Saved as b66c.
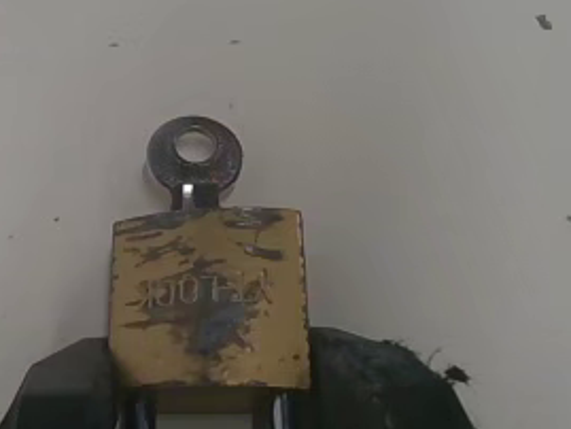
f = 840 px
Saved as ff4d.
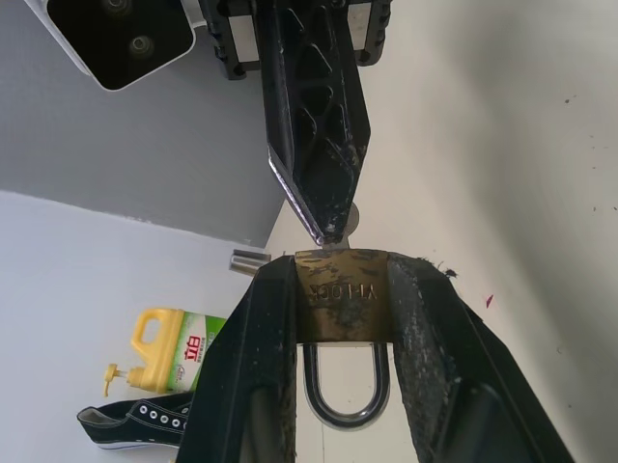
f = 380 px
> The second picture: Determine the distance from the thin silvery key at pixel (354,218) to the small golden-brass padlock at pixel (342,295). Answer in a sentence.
The distance from the thin silvery key at pixel (354,218) to the small golden-brass padlock at pixel (342,295) is 0.031m.
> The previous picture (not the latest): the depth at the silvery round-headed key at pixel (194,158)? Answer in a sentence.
The silvery round-headed key at pixel (194,158) sits 0.110m from the camera.
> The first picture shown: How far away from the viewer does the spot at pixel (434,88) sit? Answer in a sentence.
The estimated depth of the spot at pixel (434,88) from the camera is 0.123m.
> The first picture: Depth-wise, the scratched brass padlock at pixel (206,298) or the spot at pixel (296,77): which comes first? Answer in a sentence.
For the scratched brass padlock at pixel (206,298) versus the spot at pixel (296,77), closer to the camera is the scratched brass padlock at pixel (206,298).
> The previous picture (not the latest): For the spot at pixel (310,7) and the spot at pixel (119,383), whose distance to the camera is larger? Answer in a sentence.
Given the spot at pixel (310,7) and the spot at pixel (119,383), the farther one from the lens is the spot at pixel (310,7).
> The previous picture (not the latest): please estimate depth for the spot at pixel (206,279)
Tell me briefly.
The depth of the spot at pixel (206,279) is 0.095m.
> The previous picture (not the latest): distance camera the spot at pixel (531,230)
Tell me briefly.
The spot at pixel (531,230) sits 0.113m from the camera.
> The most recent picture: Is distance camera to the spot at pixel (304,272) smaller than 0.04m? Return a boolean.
false
